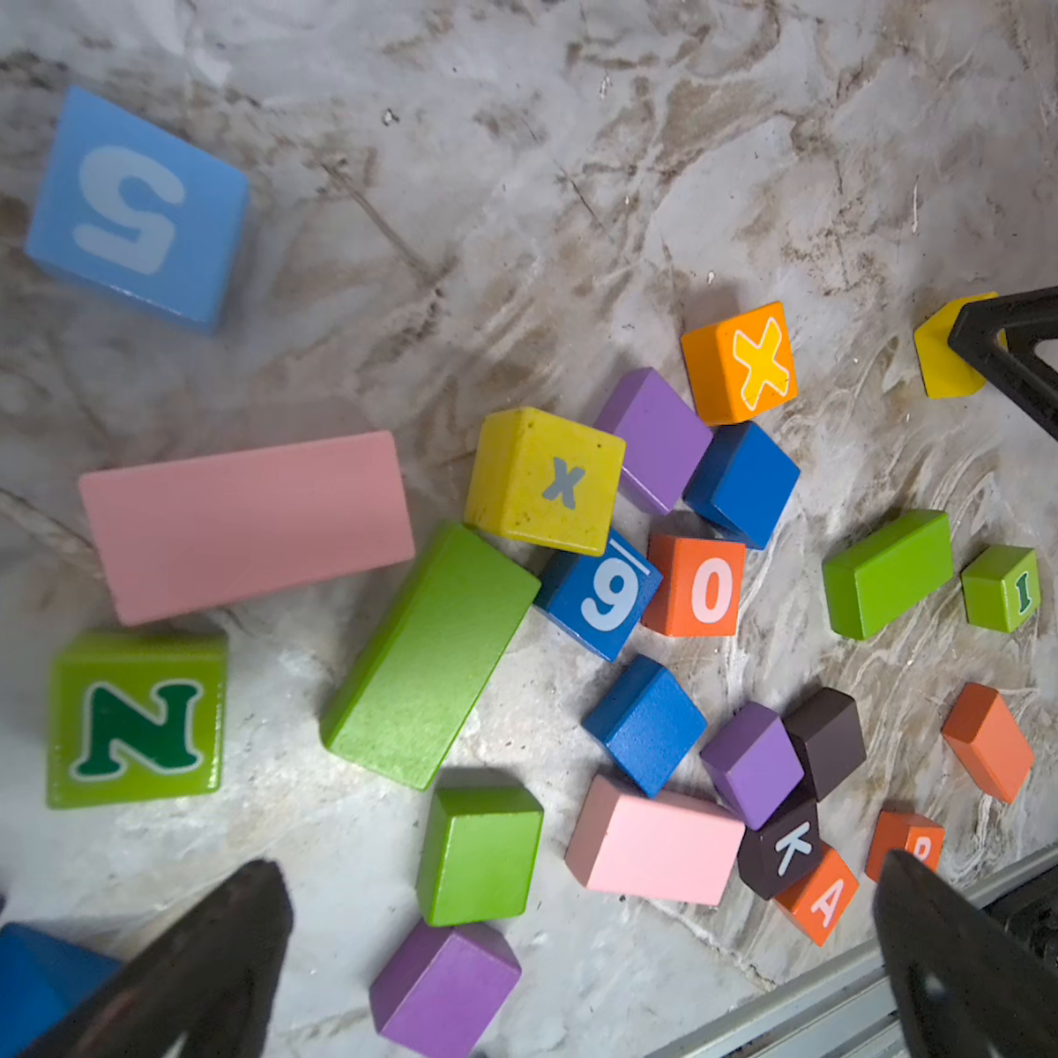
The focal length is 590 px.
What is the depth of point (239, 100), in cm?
13.1
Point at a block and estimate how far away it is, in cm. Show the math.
Position in the image: (134, 233)
Edge pixels: (111, 292), (170, 134)
Apparent size = √((170 − 111)² + (292 − 134)²) = 169 px
True size ≈ 3.1 cm
Distance = focal length × true size / apparent size = 590 × 3.1 / 169 = 10.8 cm
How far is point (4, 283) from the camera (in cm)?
11.7
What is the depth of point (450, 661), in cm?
15.3
